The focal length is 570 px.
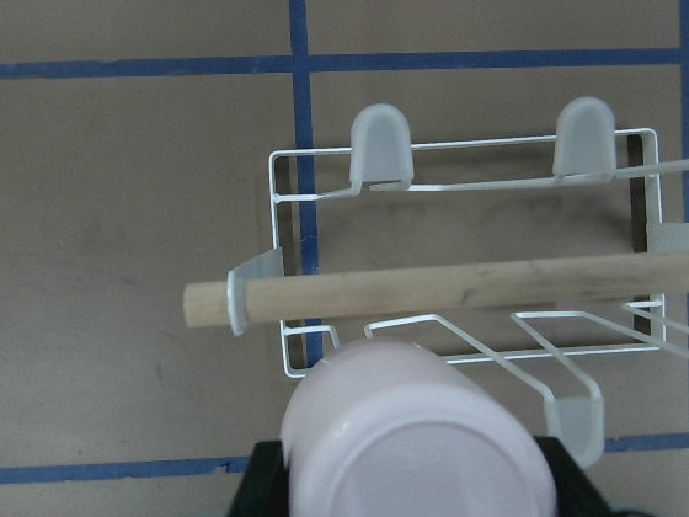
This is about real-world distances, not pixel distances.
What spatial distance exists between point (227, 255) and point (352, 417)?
0.229m

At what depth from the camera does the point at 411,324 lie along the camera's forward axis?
13.52 inches

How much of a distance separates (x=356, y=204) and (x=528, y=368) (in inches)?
5.71

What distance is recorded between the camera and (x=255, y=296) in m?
0.170

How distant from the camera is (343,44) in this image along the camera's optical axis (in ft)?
1.099

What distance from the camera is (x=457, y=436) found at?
0.125 m

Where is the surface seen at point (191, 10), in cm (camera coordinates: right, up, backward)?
(-8.8, 14.3, -33.3)

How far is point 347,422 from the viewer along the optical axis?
0.127m

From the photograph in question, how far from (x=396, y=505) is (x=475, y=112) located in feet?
0.867

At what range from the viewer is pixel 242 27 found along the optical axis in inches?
13.15

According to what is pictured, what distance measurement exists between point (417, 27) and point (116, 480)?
12.76 inches

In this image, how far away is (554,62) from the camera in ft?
1.104

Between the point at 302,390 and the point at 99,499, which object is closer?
the point at 302,390

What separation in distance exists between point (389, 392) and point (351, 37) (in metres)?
0.260

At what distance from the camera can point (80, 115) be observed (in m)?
0.336

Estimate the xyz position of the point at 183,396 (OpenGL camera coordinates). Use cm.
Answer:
(-9.6, -8.3, -34.6)

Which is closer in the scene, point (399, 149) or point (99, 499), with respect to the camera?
point (399, 149)

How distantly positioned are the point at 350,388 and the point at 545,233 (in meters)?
0.239

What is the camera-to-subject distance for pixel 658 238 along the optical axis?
331mm

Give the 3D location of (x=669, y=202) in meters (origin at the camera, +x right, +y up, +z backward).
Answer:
(0.198, 0.034, -0.341)

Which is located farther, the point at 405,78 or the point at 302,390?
the point at 405,78
